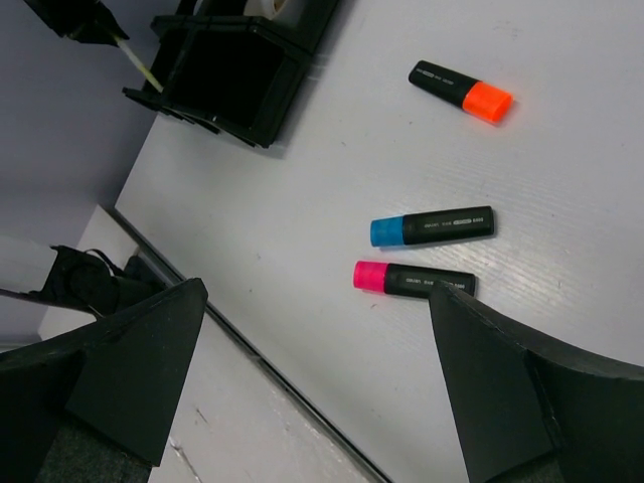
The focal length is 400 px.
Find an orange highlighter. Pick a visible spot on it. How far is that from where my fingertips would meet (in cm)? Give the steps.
Where the fingertips would meet: at (315, 289), depth: about 14.9 cm
Orange highlighter: at (481, 100), depth: about 32.7 cm
Ahead = object depth - fingertip depth = 32.7 - 14.9 = 17.8 cm
Right of the fingertips: about 13.1 cm
Down from the fingertips: about -13.5 cm
Straight-line distance = sqrt(ahead^2 + right^2 + down^2) = sqrt(17.8^2 + 13.1^2 + (-13.5)^2) = 25.9 cm
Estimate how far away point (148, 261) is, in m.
0.58
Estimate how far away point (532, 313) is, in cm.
28.0
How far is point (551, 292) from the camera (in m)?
0.28
